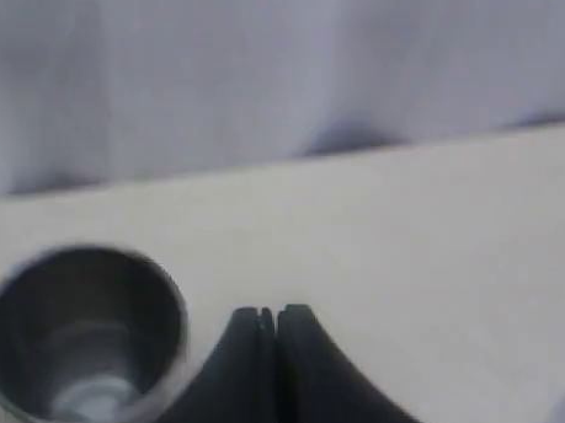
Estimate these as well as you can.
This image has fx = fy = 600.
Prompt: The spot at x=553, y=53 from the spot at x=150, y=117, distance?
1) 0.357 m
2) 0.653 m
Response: 1

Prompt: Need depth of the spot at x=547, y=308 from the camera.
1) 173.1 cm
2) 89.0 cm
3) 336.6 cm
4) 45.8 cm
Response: 4

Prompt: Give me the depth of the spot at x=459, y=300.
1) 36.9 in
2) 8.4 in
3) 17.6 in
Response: 3

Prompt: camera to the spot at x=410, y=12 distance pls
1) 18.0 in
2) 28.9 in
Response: 1

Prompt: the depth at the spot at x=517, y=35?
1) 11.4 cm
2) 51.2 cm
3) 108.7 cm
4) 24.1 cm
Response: 2

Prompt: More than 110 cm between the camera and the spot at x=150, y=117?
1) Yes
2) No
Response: 2

